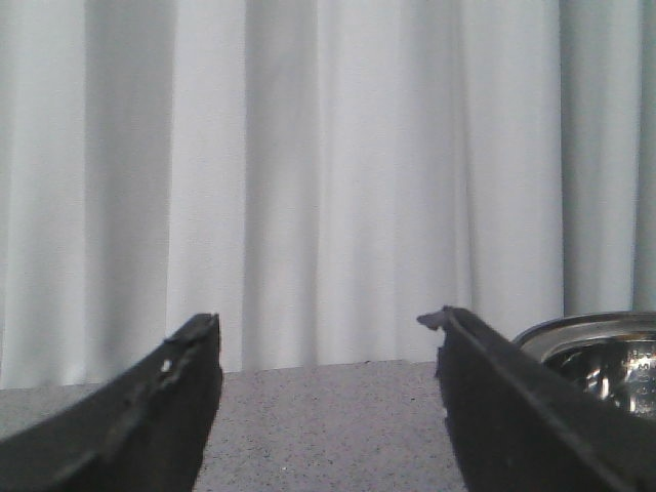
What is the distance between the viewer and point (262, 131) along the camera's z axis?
61.7 centimetres

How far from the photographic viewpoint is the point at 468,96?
2.048 feet

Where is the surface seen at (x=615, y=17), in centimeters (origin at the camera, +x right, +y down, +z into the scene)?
(35.3, -25.5, 62.7)

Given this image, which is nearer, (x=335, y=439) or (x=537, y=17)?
(x=335, y=439)

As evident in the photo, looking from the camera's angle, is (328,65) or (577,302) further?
(577,302)

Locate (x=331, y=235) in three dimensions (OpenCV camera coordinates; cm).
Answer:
(0.4, 1.2, 63.8)

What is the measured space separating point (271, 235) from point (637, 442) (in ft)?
1.917

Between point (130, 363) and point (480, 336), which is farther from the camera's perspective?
point (130, 363)

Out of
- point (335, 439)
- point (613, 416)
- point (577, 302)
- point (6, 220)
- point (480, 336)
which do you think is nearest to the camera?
point (613, 416)

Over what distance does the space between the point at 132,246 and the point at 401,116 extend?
0.359 meters

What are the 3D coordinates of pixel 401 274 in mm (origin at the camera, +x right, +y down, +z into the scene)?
(90, 61, 628)

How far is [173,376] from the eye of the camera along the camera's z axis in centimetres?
8.2

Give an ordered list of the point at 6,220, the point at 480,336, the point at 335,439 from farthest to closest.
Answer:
1. the point at 6,220
2. the point at 335,439
3. the point at 480,336

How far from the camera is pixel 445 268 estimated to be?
0.626 meters

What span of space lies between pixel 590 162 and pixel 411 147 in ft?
0.805

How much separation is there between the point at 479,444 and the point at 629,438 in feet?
0.106

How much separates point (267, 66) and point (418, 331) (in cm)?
37.6

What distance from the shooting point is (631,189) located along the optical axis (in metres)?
0.649

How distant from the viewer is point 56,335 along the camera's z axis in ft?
1.990

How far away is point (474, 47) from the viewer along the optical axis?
61.9cm

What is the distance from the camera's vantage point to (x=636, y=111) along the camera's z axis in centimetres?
63.8

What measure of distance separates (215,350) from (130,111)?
55.8 centimetres

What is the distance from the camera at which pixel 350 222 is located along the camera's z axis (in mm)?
629
